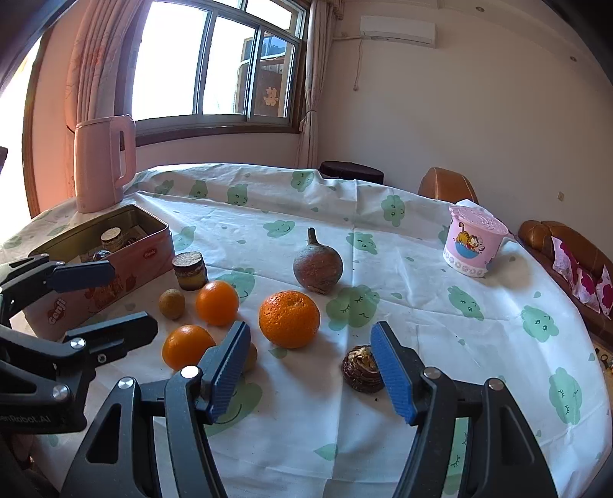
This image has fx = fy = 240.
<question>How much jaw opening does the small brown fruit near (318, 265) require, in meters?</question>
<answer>0.046 m</answer>
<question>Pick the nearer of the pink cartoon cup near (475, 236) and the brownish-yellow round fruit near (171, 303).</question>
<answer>The brownish-yellow round fruit is closer.</answer>
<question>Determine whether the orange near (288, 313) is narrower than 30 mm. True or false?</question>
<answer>false</answer>
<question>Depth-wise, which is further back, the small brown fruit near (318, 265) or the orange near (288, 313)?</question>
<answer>The small brown fruit lies farther out.</answer>
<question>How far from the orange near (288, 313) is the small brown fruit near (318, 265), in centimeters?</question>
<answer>About 6.8 cm.</answer>
